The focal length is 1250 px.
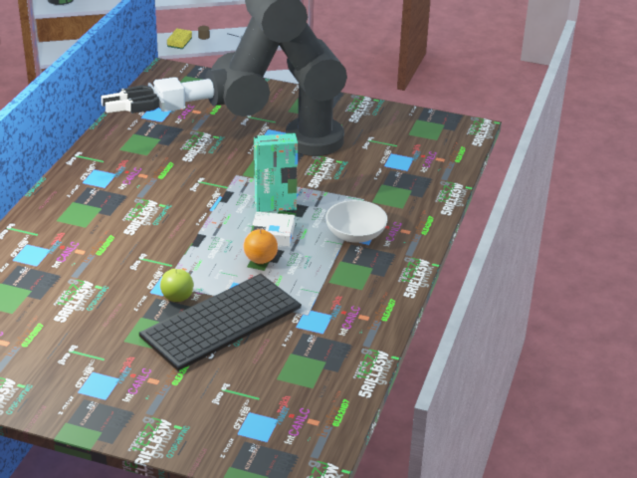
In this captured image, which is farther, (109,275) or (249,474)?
(109,275)

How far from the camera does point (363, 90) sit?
15.178 feet

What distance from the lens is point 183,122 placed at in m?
3.074

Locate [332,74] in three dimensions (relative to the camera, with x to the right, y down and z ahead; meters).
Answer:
(0.033, -0.378, 2.856)

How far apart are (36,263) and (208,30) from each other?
5.619 ft

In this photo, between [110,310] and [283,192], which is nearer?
[110,310]

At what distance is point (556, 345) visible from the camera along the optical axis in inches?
136.86

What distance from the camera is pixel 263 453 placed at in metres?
2.172

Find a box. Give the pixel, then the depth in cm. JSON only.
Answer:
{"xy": [276, 172], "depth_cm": 271.3}

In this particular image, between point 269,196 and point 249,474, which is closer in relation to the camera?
point 249,474

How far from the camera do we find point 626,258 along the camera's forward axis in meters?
3.815

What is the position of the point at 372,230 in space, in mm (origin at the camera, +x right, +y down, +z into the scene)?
(118, -18, 2713)

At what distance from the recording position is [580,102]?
180.89 inches

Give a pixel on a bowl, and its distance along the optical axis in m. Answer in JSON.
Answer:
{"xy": [356, 220], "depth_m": 2.740}

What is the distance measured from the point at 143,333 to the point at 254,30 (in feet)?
2.517

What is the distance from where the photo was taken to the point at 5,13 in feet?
16.626

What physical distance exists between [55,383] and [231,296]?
40.0 cm

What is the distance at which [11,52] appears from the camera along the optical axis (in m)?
4.798

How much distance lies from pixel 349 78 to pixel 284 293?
2.307 m
